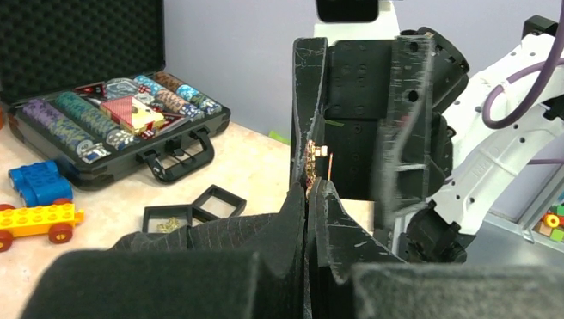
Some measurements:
Operator: Which is more close to camera, the point at [433, 24] or the point at [154, 79]?
Robot: point at [433, 24]
Operator: How far away from the viewer does the point at [137, 186] sit (millimeters)?
Robot: 645
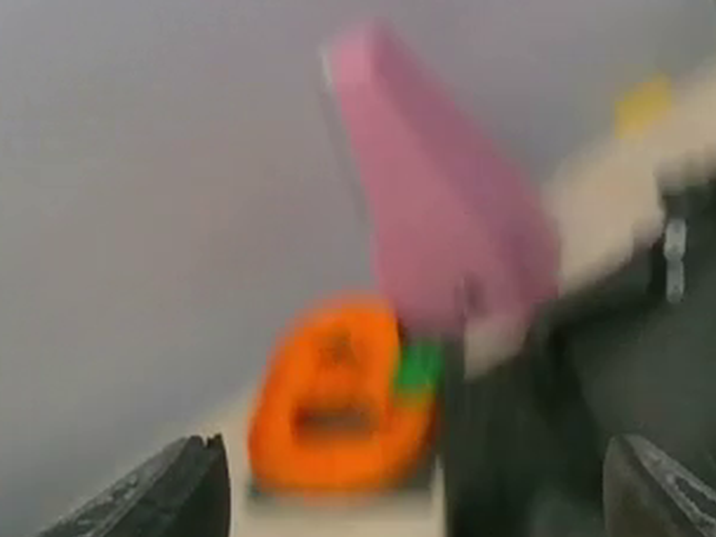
Operator: Which is more close to camera, the point at [85, 519] or the point at [312, 408]?
Robot: point at [85, 519]
Operator: How far away from the viewer does the point at [229, 135] sit (millimeters)?
Robot: 691
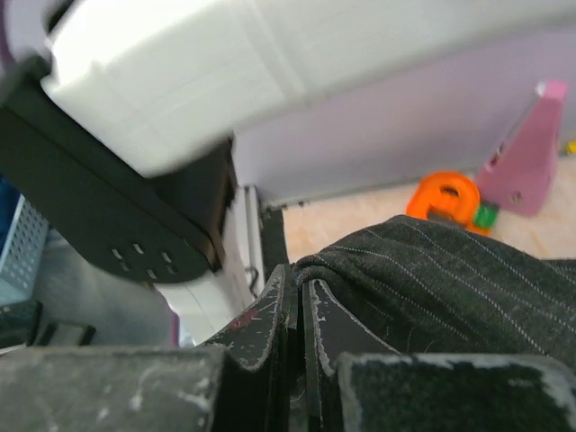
Operator: Which is more close to camera, the point at [104, 58] or the point at [188, 271]?
Robot: point at [104, 58]
Operator: How far away from the viewer does the point at [465, 109] sit (millimeters)?
Robot: 613
